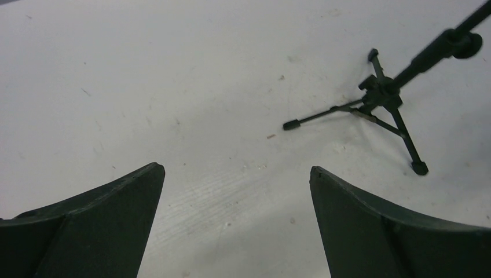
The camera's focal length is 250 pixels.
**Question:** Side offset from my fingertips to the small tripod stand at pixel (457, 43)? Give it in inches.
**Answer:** Relative to the jaws, the side-to-side position of the small tripod stand is 7.1 inches right.

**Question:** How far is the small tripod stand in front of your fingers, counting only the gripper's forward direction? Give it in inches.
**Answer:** The along-axis distance from the fingertips to the small tripod stand works out to 4.4 inches.

